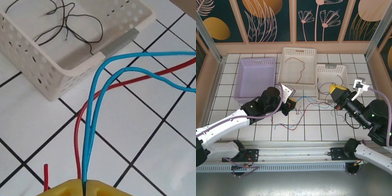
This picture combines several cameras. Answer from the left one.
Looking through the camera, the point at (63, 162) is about 31 cm away.
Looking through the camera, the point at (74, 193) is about 8 cm away.
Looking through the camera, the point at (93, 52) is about 42 cm away.
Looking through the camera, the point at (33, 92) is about 35 cm away.
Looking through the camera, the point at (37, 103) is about 34 cm away.
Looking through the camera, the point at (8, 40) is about 32 cm away.
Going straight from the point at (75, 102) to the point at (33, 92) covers 6 cm.
